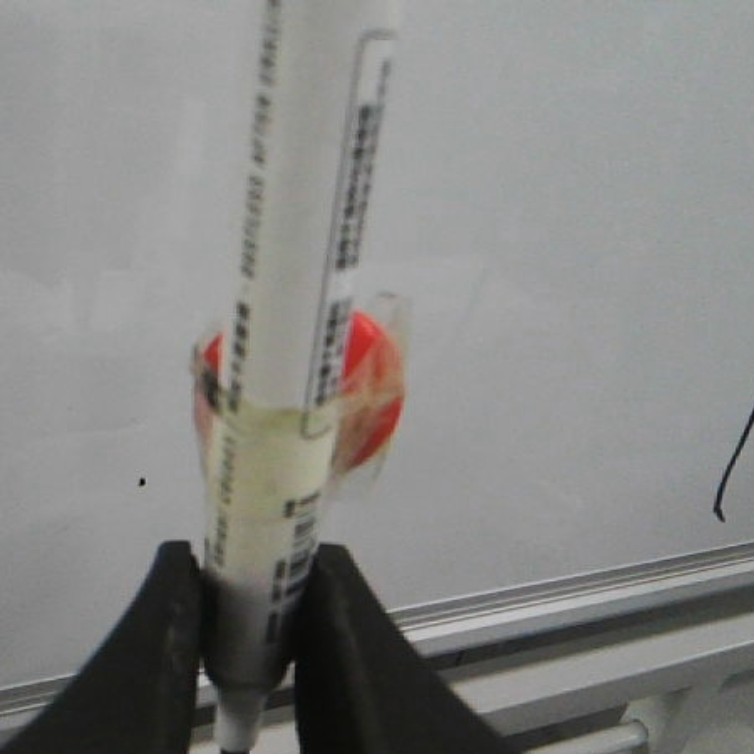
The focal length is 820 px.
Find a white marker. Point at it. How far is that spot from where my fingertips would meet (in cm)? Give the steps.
Where the fingertips would meet: pixel (252, 603), depth ≈ 11.6 cm
White marker: pixel (327, 49), depth ≈ 7.3 cm
Ahead = object depth - fingertip depth = 7.3 - 11.6 = -4.3 cm
Right of the fingertips ≈ 0.7 cm
Down from the fingertips ≈ -6.1 cm
Straight-line distance = √(ahead² + right² + down²) = √((-4.3)² + 0.7² + (-6.1)²) = 7.5 cm
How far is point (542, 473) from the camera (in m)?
0.242
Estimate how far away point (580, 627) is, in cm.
31.3
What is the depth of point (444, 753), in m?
0.069
